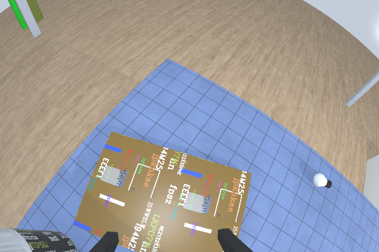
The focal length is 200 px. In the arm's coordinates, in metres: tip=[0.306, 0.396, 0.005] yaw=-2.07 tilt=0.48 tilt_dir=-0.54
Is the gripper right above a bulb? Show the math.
Bulb: at (321, 181)
Going straight down, the gripper lands at: (166, 233)
Offset right in the picture ~ 0.258 m
Offset up in the picture ~ 0.051 m
Picture right, in the arm's axes = (cos(yaw), sin(yaw)) = (cos(-2.07), sin(-2.07)) = (-0.479, -0.878)
Picture up, in the arm's axes = (-sin(yaw), cos(yaw)) = (0.878, -0.479)
Move = offset right * picture right + offset up * picture up = 0.258 * (-0.479, -0.878) + 0.051 * (0.878, -0.479) = (-0.079, -0.251) m
New position = tip + move = (0.306, 0.396) + (-0.079, -0.251) = (0.227, 0.145) m
Length of the move = sqrt((-0.079)**2 + (-0.251)**2) = 0.263 m
Lined up (within 0.02 m)? 0.263 >= 0.02, so no
